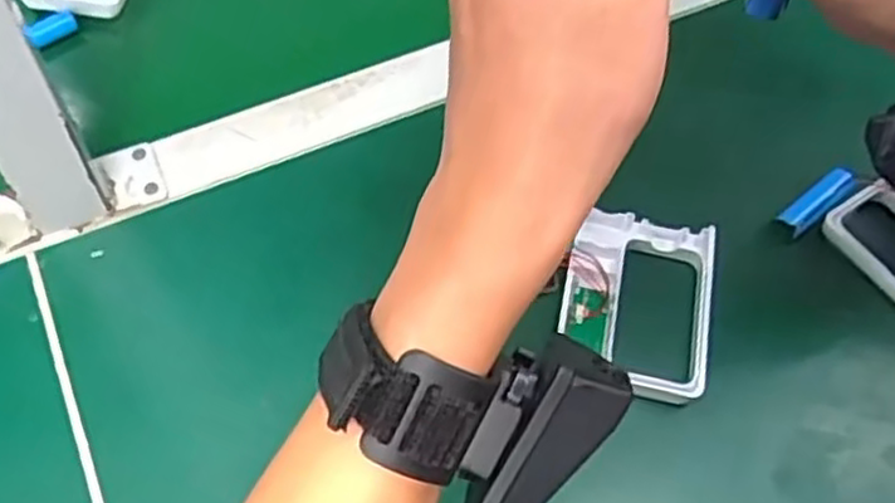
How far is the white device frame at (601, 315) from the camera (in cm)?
41.2
